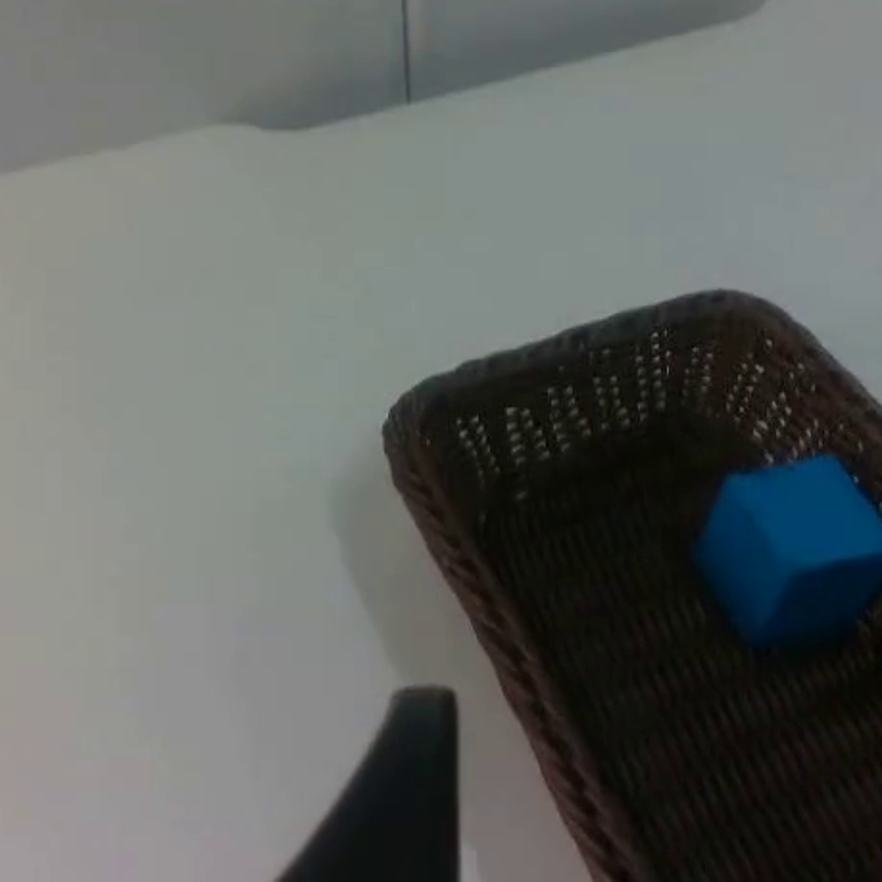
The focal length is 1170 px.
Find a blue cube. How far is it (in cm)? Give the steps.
Pixel: (792, 550)
Opposite edges: (744, 471), (846, 629)
Size in pixels = √((846 − 744)² + (629 − 471)²) = 188 px
Actual size ≈ 7.7 cm
Distance from the camera = focal length × actual size / size in pixels = 1170 × 7.7 / 188 = 47.9 cm
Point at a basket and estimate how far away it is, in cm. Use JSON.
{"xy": [475, 596], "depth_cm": 42.8}
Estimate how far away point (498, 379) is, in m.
0.509
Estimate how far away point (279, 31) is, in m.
0.733
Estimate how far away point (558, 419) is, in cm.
52.9
